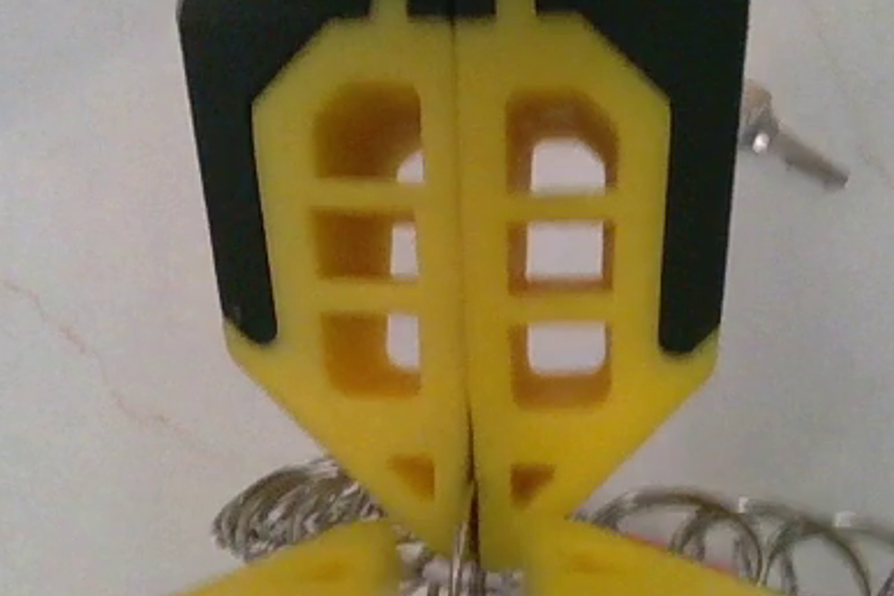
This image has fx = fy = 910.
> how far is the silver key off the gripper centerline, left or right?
right 9.9 cm
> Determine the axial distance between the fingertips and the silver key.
20.9 cm
